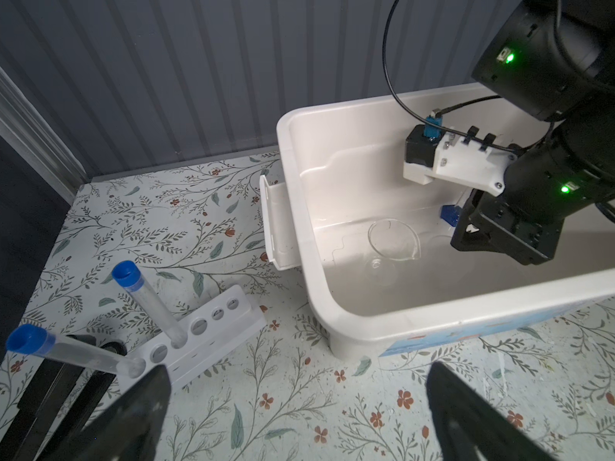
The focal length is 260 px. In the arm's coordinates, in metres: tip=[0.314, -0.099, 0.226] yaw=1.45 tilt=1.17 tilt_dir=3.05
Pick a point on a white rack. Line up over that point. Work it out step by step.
White rack: pixel (203, 331)
Where the gripper would land: (309, 433)
Offset right in the image: about -0.113 m
Offset up in the image: about 0.085 m
Image right, in the arm's axes = (cos(yaw), sin(yaw)) = (cos(1.45), sin(1.45)) = (0.121, 0.993)
Image up, in the arm's axes = (-sin(yaw), cos(yaw)) = (-0.993, 0.121)
Move = offset right * image right + offset up * image up = -0.113 * (0.121, 0.993) + 0.085 * (-0.993, 0.121) = (-0.098, -0.102) m
Target = tip + move = (0.314, -0.099) + (-0.098, -0.102) = (0.216, -0.201) m
Length of the move = sqrt((-0.098)^2 + (-0.102)^2) = 0.141 m
Already lined up (within 0.02 m)? 0.141 >= 0.02, so no
